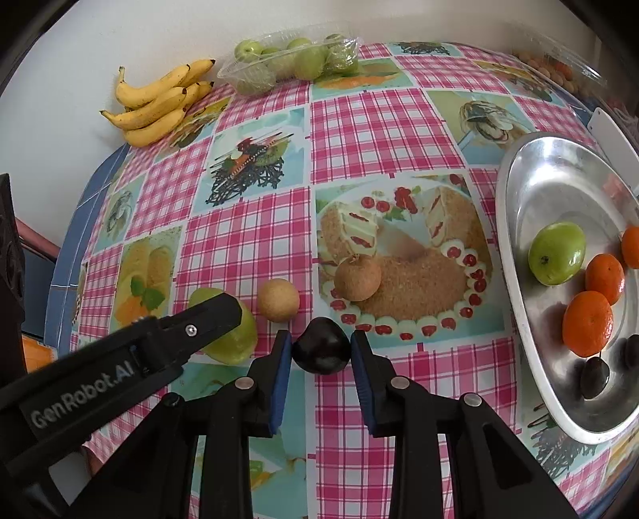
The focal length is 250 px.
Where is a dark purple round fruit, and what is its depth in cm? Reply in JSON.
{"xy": [322, 350], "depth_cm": 11.2}
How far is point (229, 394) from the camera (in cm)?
7.0
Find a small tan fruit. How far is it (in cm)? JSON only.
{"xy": [278, 296], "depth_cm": 13.3}
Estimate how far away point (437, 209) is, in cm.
14.5
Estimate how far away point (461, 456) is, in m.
0.048
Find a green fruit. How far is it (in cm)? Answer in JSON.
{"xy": [236, 345], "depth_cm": 12.4}
